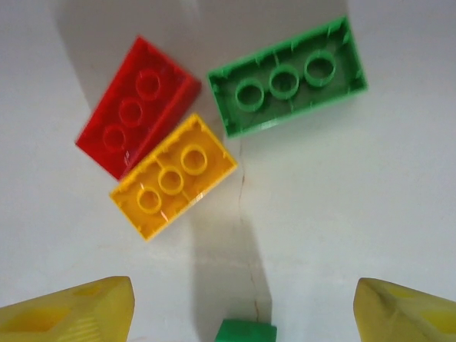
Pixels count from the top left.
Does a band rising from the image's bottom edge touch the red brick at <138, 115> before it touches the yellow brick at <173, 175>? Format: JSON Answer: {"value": "no"}
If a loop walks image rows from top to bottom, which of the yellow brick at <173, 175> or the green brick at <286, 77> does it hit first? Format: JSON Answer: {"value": "the green brick"}
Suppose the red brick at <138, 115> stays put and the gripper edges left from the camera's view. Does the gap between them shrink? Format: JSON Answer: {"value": "yes"}
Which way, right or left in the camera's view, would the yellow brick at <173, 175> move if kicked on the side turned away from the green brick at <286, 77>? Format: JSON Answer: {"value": "right"}
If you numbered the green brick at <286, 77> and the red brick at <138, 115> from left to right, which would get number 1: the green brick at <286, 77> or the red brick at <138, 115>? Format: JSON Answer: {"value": "the red brick"}
